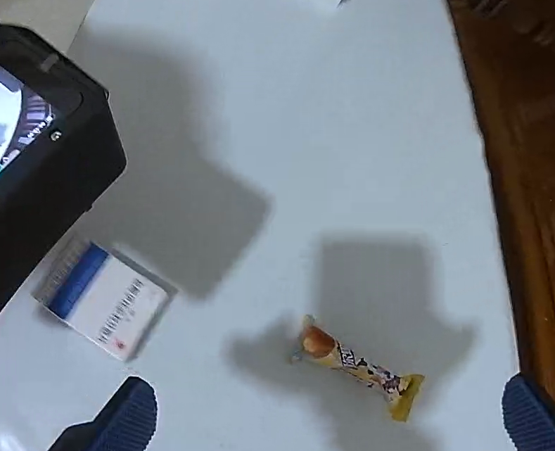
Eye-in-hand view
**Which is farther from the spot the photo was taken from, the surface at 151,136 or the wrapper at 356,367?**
The surface at 151,136 is the more distant one.

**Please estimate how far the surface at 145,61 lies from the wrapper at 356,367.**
approx 33.8 cm

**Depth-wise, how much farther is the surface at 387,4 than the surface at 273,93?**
I'd say 12.3 cm.

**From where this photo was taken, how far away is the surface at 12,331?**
Its depth is about 26.8 cm.

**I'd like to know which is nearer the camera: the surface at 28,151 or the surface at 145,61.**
The surface at 28,151, by the look of it.

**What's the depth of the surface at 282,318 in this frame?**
I'd estimate 32.3 cm.

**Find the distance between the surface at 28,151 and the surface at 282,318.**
24.9 cm

